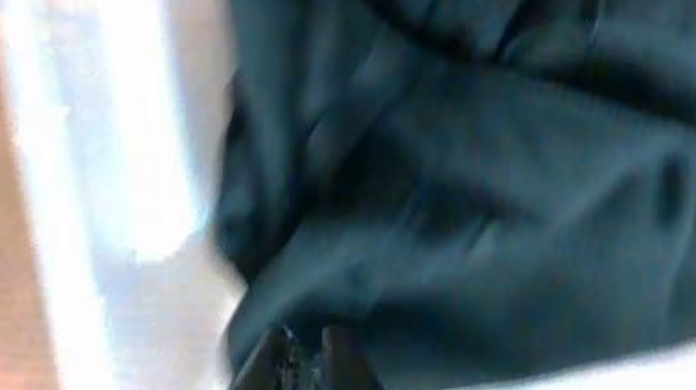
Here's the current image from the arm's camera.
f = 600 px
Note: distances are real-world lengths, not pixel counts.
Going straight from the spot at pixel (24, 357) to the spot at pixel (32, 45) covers 157 millimetres.
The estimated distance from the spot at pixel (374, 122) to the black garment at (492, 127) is 43 millimetres.
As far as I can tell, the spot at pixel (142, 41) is 246 millimetres from the camera.
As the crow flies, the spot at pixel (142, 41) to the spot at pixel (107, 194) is 71 millimetres.
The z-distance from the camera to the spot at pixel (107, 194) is 263 millimetres.
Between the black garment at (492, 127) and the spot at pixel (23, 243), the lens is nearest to the black garment at (492, 127).
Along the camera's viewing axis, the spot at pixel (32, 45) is 263 millimetres out.
